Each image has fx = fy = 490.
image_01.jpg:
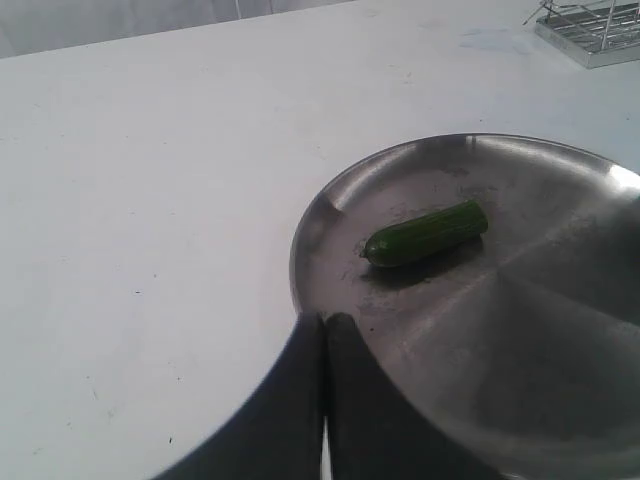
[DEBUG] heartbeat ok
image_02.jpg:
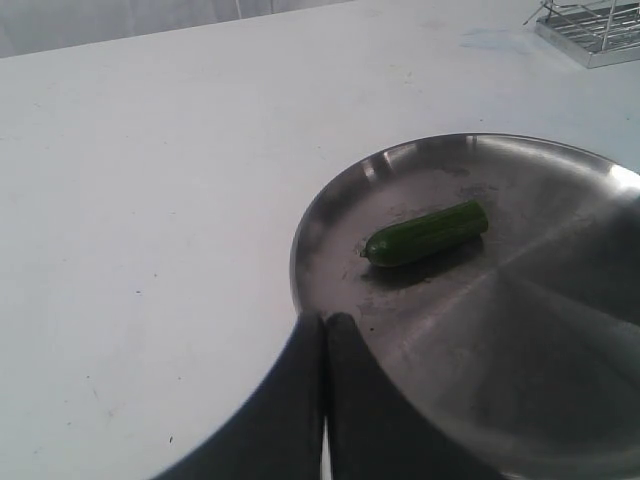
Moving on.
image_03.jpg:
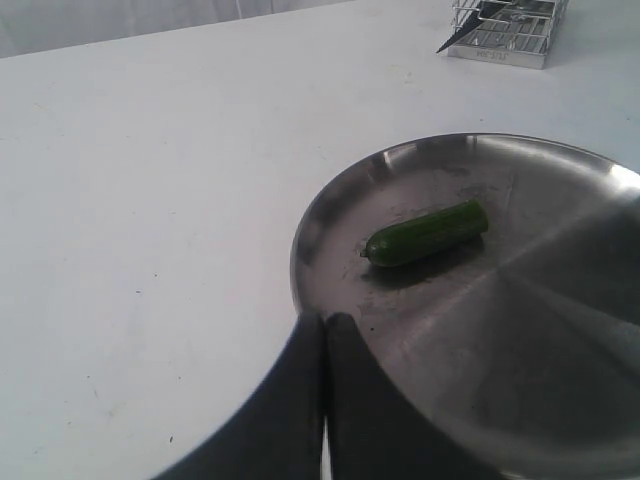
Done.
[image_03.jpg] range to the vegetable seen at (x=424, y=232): 306 millimeters
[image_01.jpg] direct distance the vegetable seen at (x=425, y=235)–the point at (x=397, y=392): 230 millimeters
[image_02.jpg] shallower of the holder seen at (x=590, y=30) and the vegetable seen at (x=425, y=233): the vegetable
